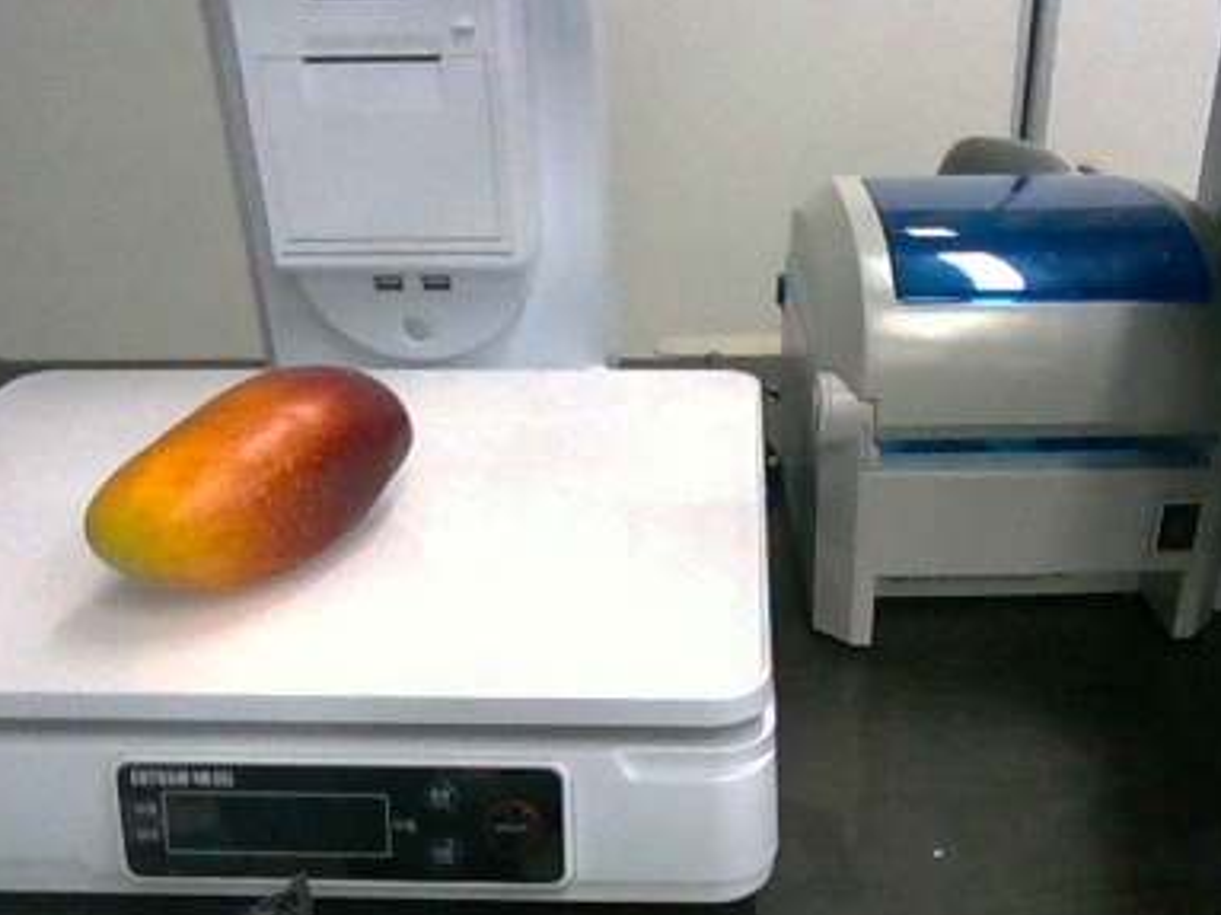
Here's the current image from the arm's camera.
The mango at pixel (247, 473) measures 2.3 inches across.
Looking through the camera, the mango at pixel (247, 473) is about 15.6 inches away.
